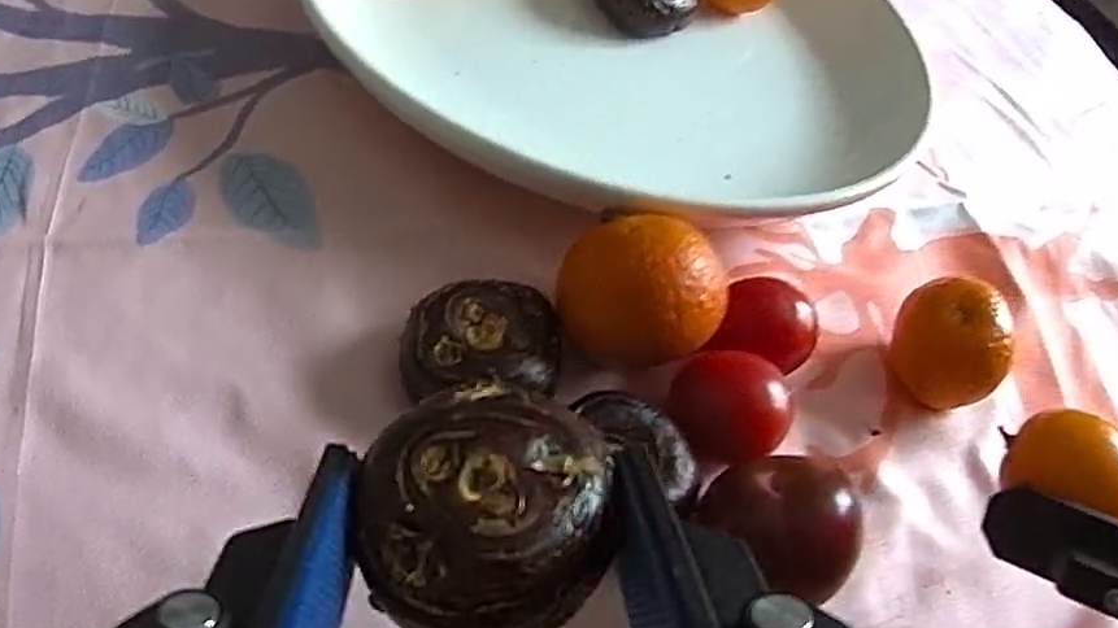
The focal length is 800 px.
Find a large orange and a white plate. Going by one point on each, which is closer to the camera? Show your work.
Large orange: at (644, 283), depth ~ 18.9 cm
White plate: at (795, 107), depth ~ 29.3 cm
Compare the depths: 18.9 < 29.3
Closer: large orange
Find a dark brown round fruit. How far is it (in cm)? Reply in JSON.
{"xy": [478, 500], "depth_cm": 10.4}
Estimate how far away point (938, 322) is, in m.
0.20
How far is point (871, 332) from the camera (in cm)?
23.6
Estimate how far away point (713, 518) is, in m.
0.16
